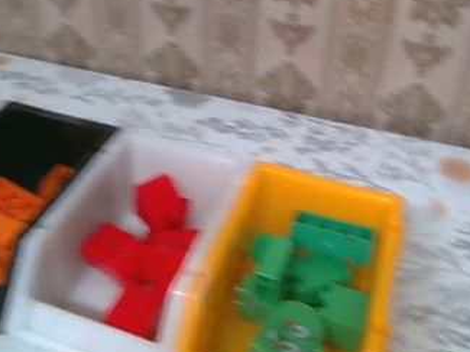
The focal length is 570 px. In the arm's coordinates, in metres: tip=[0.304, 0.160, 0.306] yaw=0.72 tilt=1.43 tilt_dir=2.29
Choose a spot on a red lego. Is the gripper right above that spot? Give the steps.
Red lego: pixel (162, 207)
Where the gripper would land: below the image
Gap right in the image ≈ -0.060 m
Gap up in the image ≈ 0.287 m
Image right, in the arm's axes = (cos(yaw), sin(yaw)) = (cos(0.72), sin(0.72)) = (0.752, 0.659)
Image up, in the arm's axes = (-sin(yaw), cos(yaw)) = (-0.659, 0.752)
Move = gap right * image right + gap up * image up = -0.060 * (0.752, 0.659) + 0.287 * (-0.659, 0.752) = (-0.234, 0.176) m
New position = tip + move = (0.304, 0.160) + (-0.234, 0.176) = (0.070, 0.336) m
Distance to move = sqrt((-0.234)^2 + 0.176^2) = 0.293 m
Lined up (within 0.02 m)? 0.293 >= 0.02, so no
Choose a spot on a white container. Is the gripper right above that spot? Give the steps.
White container: pixel (136, 157)
Where the gripper would land: below the image
Gap right in the image ≈ -0.085 m
Gap up in the image ≈ 0.330 m
Image right, in the arm's axes = (cos(yaw), sin(yaw)) = (cos(0.72), sin(0.72)) = (0.752, 0.659)
Image up, in the arm's axes = (-sin(yaw), cos(yaw)) = (-0.659, 0.752)
Move = gap right * image right + gap up * image up = -0.085 * (0.752, 0.659) + 0.330 * (-0.659, 0.752) = (-0.281, 0.192) m
New position = tip + move = (0.304, 0.160) + (-0.281, 0.192) = (0.023, 0.352) m
Distance to move = sqrt((-0.281)^2 + 0.192^2) = 0.340 m
Lined up (within 0.02 m)? 0.340 >= 0.02, so no
